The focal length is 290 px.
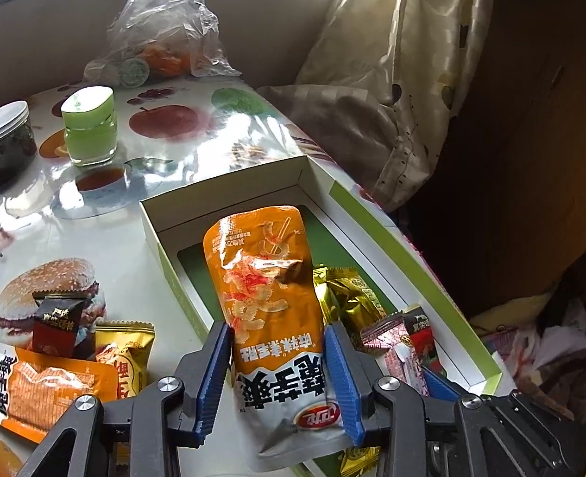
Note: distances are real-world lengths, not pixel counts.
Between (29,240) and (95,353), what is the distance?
121mm

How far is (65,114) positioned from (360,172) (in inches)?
20.68

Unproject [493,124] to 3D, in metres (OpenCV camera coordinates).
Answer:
(0.515, -0.300, 0.556)

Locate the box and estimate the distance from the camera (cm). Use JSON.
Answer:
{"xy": [416, 266], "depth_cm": 19.4}

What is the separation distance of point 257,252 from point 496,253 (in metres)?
0.831

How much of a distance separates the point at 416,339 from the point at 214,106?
34.0cm

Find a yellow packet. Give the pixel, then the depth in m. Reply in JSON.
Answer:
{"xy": [129, 354], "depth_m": 0.119}

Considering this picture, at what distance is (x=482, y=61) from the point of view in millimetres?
454

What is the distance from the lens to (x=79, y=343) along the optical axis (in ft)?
0.414

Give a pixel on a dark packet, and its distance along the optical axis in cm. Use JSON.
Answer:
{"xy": [57, 326], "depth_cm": 10.7}

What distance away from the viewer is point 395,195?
1.867 feet

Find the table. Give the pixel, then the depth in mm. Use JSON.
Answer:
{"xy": [83, 224], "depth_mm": 177}

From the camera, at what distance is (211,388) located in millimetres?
77

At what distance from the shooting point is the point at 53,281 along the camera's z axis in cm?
14.3

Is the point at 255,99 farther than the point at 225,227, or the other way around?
the point at 255,99

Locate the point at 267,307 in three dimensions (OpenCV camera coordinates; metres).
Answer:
(-0.010, 0.029, 0.116)

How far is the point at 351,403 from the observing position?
0.240 feet

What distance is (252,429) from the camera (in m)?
0.096

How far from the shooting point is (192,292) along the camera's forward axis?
17.1 cm

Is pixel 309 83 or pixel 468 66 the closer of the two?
pixel 468 66

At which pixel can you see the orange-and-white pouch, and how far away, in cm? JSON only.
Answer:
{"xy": [268, 294], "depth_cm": 11.9}
